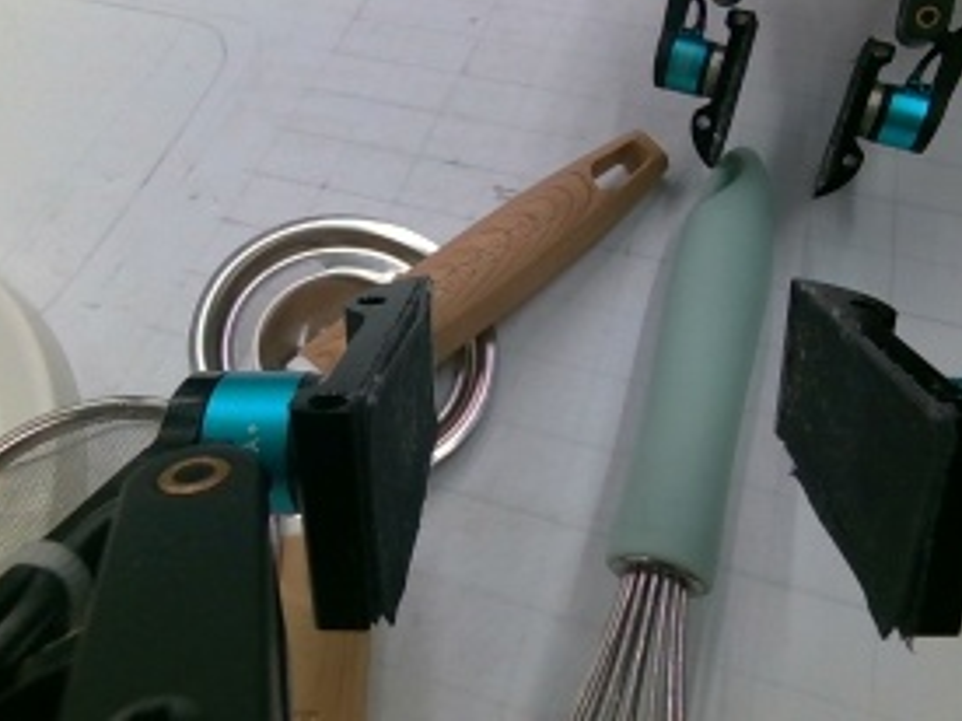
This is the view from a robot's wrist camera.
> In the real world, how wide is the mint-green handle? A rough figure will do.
2 centimeters
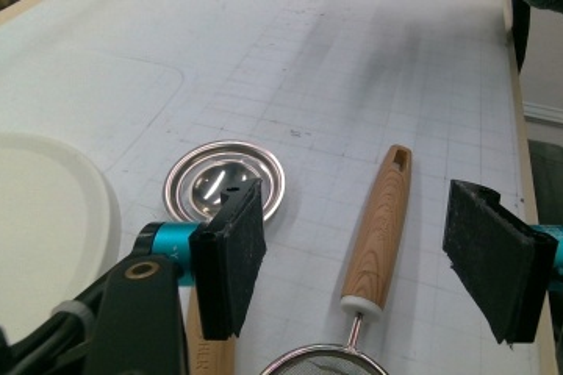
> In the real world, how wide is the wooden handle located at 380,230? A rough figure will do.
2 centimeters
